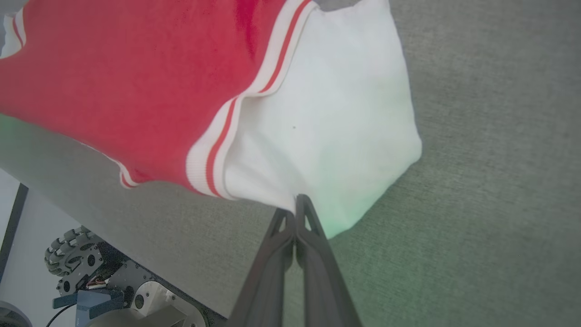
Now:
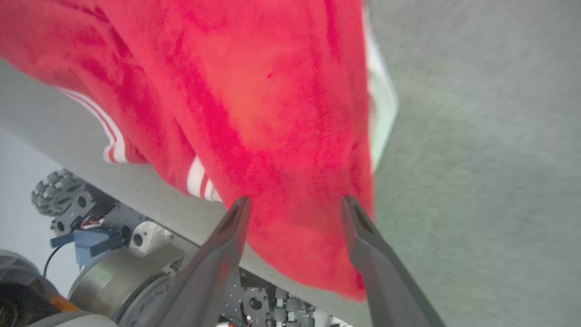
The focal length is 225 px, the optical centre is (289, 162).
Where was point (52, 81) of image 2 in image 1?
[77, 140]
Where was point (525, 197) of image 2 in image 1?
[530, 225]
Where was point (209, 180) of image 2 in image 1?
moved
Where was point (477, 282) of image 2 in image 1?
out of view
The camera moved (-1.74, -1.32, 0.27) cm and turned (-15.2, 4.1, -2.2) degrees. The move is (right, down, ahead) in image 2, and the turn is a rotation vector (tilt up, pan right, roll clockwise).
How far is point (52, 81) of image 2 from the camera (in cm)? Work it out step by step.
Match in image 1: (77, 140)
Lens distortion: too large to triangulate
Depth ≈ 16.5 cm
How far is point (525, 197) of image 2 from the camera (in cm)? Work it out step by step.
Match in image 1: (530, 225)
Lens distortion: too large to triangulate
Depth ≈ 11.7 cm
